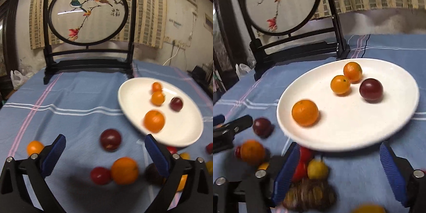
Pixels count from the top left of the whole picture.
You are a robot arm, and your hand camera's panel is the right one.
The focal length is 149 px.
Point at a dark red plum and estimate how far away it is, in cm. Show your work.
Position in the image: (371, 90)
Edge pixels: (359, 90), (383, 90)
Size in the image = 383 - 359 = 24 px
True size ≈ 4.0 cm
Depth = focal length * true size / size in the image = 149 * 4.0 / 24 = 24.8 cm
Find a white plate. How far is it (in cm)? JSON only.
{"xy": [402, 92], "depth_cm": 24.9}
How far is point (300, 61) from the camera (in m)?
0.511
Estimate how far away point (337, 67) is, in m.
0.353
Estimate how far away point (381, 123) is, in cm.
21.6
